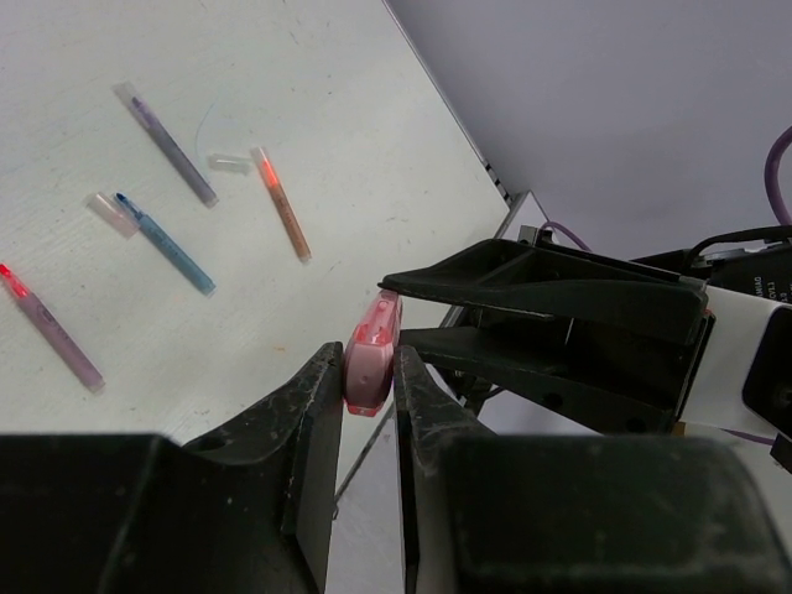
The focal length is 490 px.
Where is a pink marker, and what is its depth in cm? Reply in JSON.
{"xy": [375, 337], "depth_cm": 14.8}
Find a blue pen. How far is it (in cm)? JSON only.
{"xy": [166, 246], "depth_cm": 40.1}
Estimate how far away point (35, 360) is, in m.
0.334
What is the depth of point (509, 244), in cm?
24.1
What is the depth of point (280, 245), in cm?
48.3
